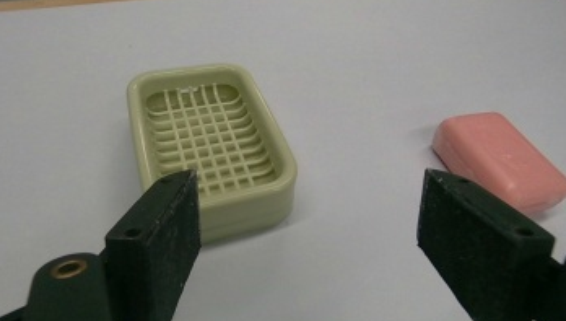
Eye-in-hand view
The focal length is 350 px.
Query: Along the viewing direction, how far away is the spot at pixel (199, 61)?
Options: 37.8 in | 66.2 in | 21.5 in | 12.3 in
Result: 12.3 in
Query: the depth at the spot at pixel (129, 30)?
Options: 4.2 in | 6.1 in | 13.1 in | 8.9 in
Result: 13.1 in
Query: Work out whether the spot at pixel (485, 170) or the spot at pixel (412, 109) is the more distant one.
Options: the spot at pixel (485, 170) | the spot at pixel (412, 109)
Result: the spot at pixel (412, 109)
